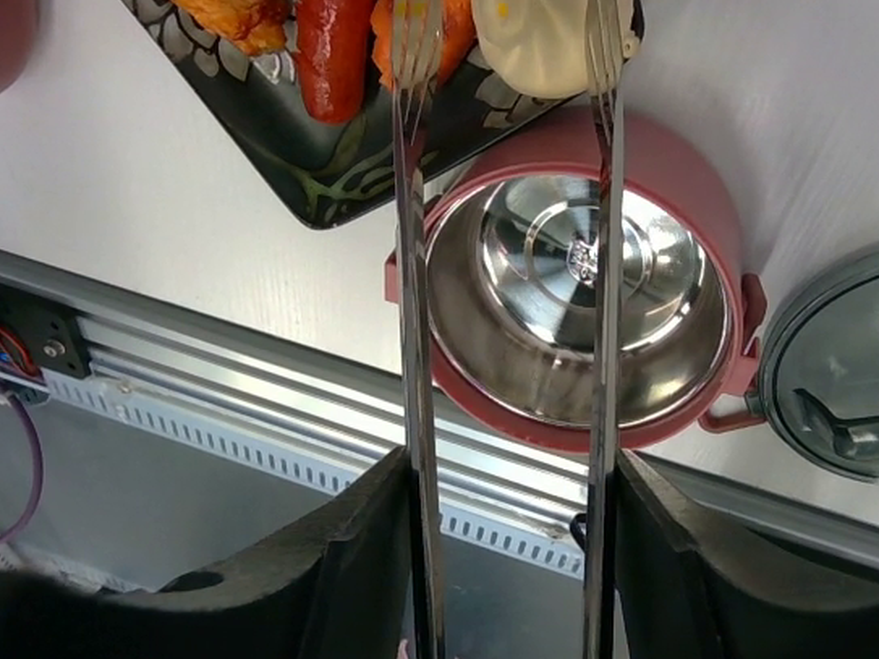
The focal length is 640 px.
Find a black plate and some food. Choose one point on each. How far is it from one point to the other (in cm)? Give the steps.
Black plate: pixel (329, 172), depth ~ 30.4 cm
Food: pixel (334, 10), depth ~ 24.1 cm
Difference in the image plane ~ 4.7 cm
Depth difference = 30.4 - 24.1 = 6.3 cm
Distance = sqrt(difference in the image plane**2 + depth difference**2) = sqrt(4.7**2 + 6.3**2) = 7.9 cm
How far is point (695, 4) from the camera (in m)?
0.235
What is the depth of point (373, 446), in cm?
45.8
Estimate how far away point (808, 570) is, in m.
0.076
